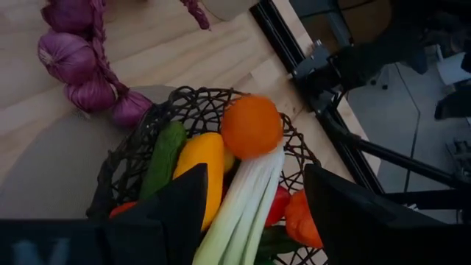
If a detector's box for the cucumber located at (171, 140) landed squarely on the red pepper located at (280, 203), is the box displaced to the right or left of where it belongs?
right

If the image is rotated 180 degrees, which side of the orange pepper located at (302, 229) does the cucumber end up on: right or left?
right

